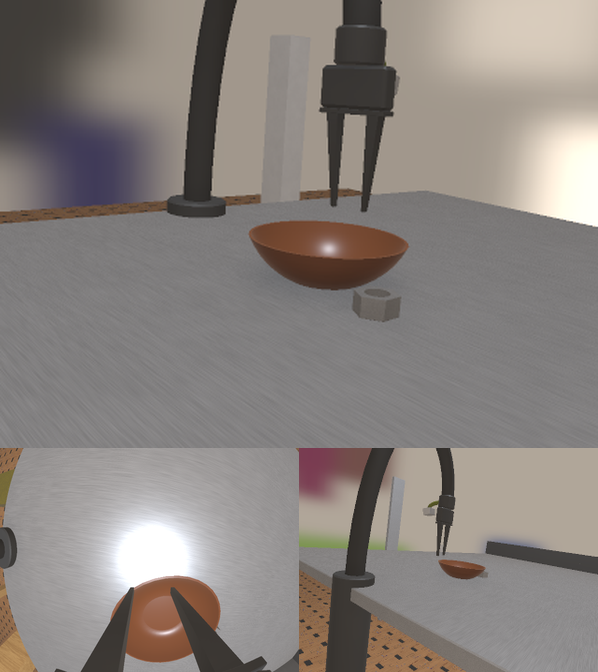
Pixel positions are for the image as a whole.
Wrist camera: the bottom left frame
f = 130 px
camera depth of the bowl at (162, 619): 8.7in
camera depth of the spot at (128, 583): 8.2in
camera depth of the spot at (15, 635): 26.9in
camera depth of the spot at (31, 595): 7.9in
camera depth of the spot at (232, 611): 9.3in
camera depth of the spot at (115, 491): 7.0in
